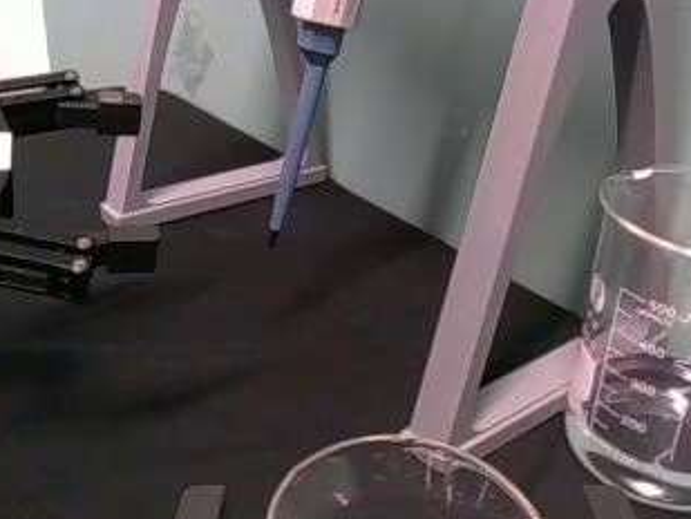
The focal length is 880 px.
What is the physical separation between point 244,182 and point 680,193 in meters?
0.31

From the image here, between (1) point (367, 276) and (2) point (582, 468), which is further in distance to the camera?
(1) point (367, 276)

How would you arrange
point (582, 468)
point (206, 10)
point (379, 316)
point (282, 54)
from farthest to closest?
point (206, 10), point (282, 54), point (379, 316), point (582, 468)

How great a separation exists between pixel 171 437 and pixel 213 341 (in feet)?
0.25

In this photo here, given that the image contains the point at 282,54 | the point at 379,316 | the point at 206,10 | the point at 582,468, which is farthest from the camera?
the point at 206,10

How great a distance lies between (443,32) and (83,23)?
562mm

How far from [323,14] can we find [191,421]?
0.19 meters

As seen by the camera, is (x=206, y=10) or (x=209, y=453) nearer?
(x=209, y=453)

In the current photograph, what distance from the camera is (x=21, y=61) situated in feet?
3.45

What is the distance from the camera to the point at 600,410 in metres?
0.36

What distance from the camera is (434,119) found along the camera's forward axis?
547 mm

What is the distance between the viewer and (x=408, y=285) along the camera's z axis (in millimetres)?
510

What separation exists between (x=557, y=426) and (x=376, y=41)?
0.941 ft

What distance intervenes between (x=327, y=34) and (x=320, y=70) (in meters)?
0.02

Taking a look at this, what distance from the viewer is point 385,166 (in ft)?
1.95

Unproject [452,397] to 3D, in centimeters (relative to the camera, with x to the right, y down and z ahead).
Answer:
(4.3, 5.5, 35.7)

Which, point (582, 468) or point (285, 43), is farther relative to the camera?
point (285, 43)

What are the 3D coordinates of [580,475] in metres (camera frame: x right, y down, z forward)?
(0.099, 0.091, 0.372)

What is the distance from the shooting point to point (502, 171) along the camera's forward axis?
33.0 cm

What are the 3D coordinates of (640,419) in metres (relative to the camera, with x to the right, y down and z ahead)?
(0.116, 0.063, 0.344)

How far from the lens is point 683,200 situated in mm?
380

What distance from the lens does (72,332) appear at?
0.45 m

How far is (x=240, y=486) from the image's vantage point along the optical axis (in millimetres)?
358
